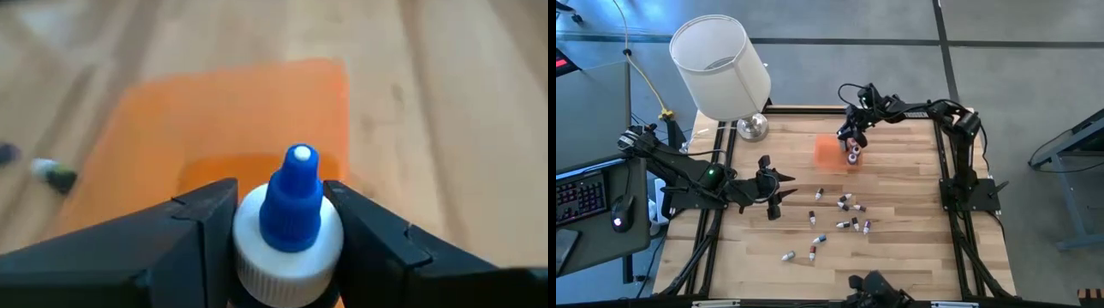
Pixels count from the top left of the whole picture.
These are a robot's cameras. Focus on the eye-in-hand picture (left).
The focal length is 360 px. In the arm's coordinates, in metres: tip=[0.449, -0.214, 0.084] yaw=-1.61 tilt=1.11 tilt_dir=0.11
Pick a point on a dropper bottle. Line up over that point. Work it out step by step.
Dropper bottle: at (294, 228)
Going straight down, the gripper lands at: (324, 290)
Offset right in the picture ≈ 0.006 m (as if seen from straight overhead; perspective puts the point's pixel left of the landing spot)
Offset up in the picture ≈ -0.022 m (as if seen from straight overhead; perspective puts the point's pixel above the landing spot)
Picture right, in the arm's axes = (cos(yaw), sin(yaw)) = (cos(-1.61), sin(-1.61)) = (-0.039, -0.999)
Picture up, in the arm's axes = (-sin(yaw), cos(yaw)) = (0.999, -0.039)
Move = offset right × picture right + offset up × picture up = 0.006 × (-0.039, -0.999) + (-0.022) × (0.999, -0.039) = (-0.022, -0.005) m
New position = tip + move = (0.449, -0.214) + (-0.022, -0.005) = (0.427, -0.219) m
Distance to move = √((-0.022)² + (-0.005)²) = 0.023 m
Lined up before the move (within 0.02 m)? 0.023 ≥ 0.02, so no
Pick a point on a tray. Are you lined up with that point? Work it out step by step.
Tray: at (211, 132)
Going straight down, the gripper lands at: (324, 290)
Offset right in the picture ≈ -0.065 m
Offset up in the picture ≈ 0.117 m
Picture right, in the arm's axes = (cos(yaw), sin(yaw)) = (cos(-1.61), sin(-1.61)) = (-0.039, -0.999)
Picture up, in the arm's axes = (-sin(yaw), cos(yaw)) = (0.999, -0.039)
Move = offset right × picture right + offset up × picture up = -0.065 × (-0.039, -0.999) + 0.117 × (0.999, -0.039) = (0.119, 0.060) m
New position = tip + move = (0.449, -0.214) + (0.119, 0.060) = (0.568, -0.154) m
Distance to move = √(0.119² + 0.060²) = 0.133 m
Lined up (within 0.02 m)? 0.133 ≥ 0.02, so no
